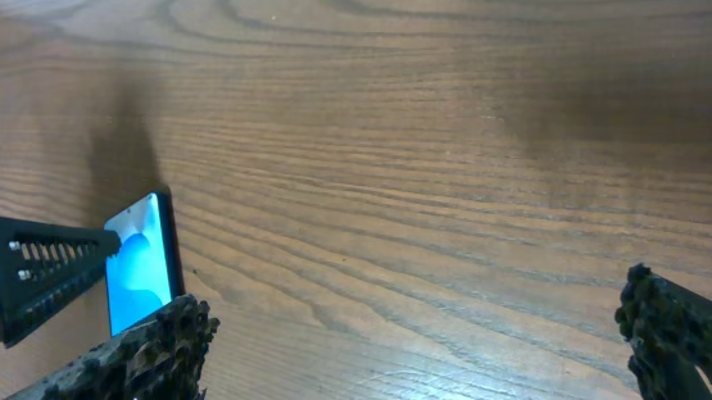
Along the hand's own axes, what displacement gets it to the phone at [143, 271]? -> Shift 0.205 m to the left, 0.141 m down and 0.193 m forward.
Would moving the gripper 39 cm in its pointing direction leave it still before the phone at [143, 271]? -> No
